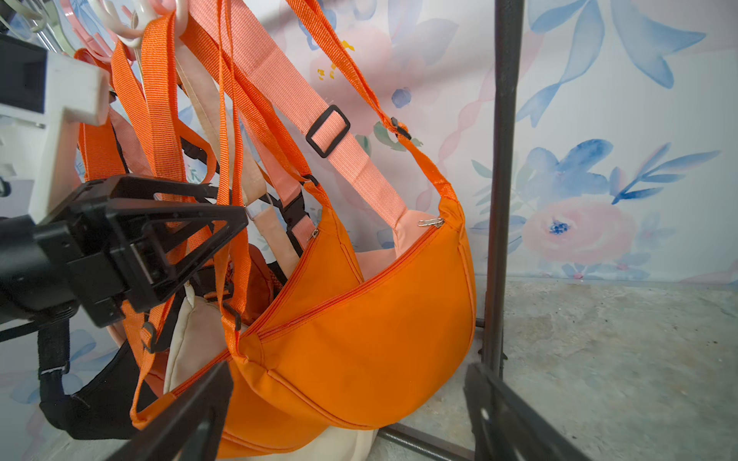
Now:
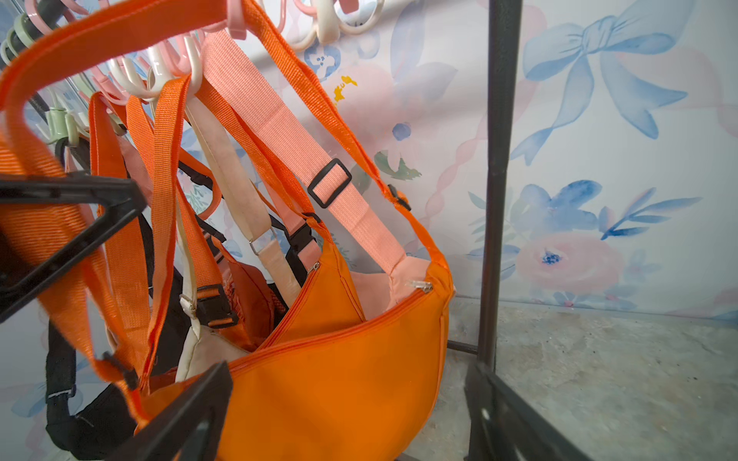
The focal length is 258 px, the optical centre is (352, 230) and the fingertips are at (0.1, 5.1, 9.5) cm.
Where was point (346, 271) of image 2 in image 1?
[346, 238]
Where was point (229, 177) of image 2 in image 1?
[221, 134]
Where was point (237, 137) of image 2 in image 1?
[228, 89]
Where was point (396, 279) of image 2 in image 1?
[401, 232]
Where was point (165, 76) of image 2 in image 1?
[148, 13]
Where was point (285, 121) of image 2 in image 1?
[279, 64]
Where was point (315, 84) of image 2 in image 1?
[318, 13]
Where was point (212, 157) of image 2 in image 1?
[203, 112]
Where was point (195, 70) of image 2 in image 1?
[179, 6]
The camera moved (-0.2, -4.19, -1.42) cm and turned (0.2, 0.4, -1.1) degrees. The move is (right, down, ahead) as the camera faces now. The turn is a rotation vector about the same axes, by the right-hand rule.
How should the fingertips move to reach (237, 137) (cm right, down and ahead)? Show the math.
Match in image 1: (228, 89)
Lens distortion: small
Corrected for the turn = (228, 89) rotated by (-0.2, -0.4, 1.1) degrees = (229, 87)
Disparity in y = 87 − 137 = -50 px
Pixels from centre = 87 − 230 = -143 px
Depth = (focal length × move down − pixels from centre × move ahead) / disparity = (258 × (-4.19) − (-143) × (-1.42)) / (-50) = (-1081.02 − 203.06) / (-50) = -1284.08 / (-50) = 25.7 cm
Right of the camera ≈ -11.4 cm
Down from the camera ≈ -8.6 cm
From the fingertips = (right, down, depth) − fingertips = (-11.4, -8.6, 25.7) − (0.1, 5.1, 9.5) = (-11.5, -13.7, 16.2) cm
Is that point where the fingertips would close? no
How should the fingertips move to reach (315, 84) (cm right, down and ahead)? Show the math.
Match in image 1: (318, 13)
Lens distortion: small
Corrected for the turn = (318, 13) rotated by (-0.2, -0.4, 1.1) degrees = (320, 14)
Disparity in y = 14 − 84 = -70 px
Pixels from centre = 14 − 230 = -216 px
Depth = (focal length × move down − pixels from centre × move ahead) / disparity = (258 × (-4.19) − (-216) × (-1.42)) / (-70) = (-1081.02 − 306.72) / (-70) = -1387.74 / (-70) = 19.8 cm
Right of the camera ≈ -2.9 cm
Down from the camera ≈ -10.4 cm
From the fingertips = (right, down, depth) − fingertips = (-2.9, -10.4, 19.8) − (0.1, 5.1, 9.5) = (-3.0, -15.5, 10.3) cm
Is that point where the fingertips would close? no
